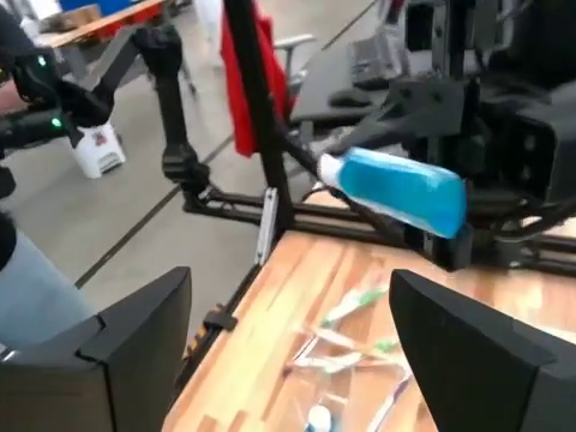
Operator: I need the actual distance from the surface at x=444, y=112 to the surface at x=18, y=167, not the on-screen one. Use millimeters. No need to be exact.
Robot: 4188 millimetres
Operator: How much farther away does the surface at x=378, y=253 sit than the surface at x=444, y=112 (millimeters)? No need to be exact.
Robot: 506 millimetres
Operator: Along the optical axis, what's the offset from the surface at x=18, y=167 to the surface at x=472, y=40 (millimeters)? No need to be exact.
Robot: -3232 millimetres
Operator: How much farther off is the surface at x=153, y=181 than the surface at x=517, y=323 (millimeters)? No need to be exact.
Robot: 2723 millimetres
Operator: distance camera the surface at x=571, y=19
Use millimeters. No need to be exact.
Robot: 261 millimetres
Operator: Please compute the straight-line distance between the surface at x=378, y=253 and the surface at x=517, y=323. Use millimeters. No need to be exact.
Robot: 680 millimetres
